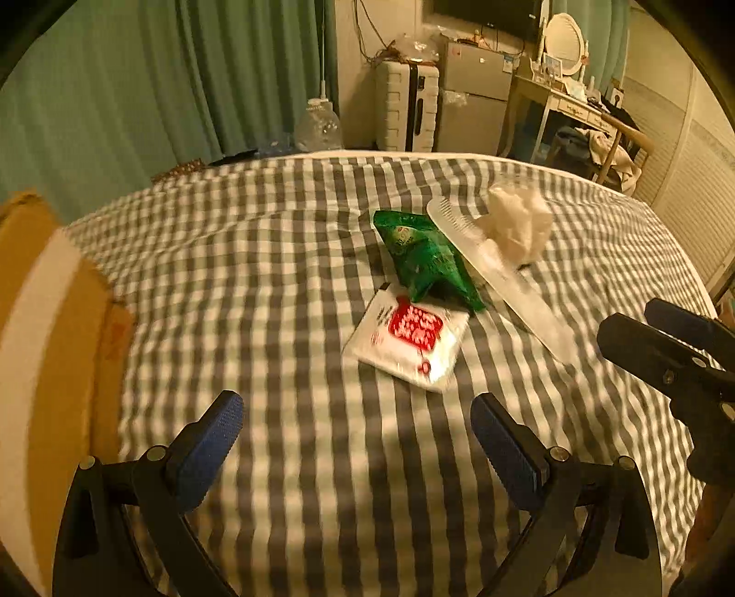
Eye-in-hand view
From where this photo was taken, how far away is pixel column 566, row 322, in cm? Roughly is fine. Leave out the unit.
17
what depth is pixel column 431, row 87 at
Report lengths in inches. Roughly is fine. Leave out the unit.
40
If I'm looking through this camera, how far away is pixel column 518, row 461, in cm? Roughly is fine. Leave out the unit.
7
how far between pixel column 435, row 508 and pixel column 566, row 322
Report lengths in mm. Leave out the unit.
160
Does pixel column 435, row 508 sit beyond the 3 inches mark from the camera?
yes
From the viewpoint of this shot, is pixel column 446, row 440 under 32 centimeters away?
yes
